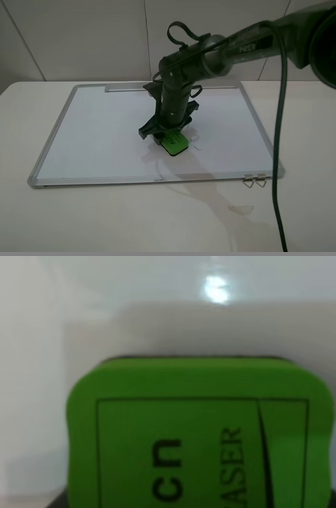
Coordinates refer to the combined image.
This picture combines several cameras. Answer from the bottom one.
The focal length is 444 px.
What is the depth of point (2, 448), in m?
0.118
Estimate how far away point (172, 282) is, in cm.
10.8
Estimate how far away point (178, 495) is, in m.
0.095
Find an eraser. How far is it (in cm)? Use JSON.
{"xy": [198, 460], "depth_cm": 9.4}
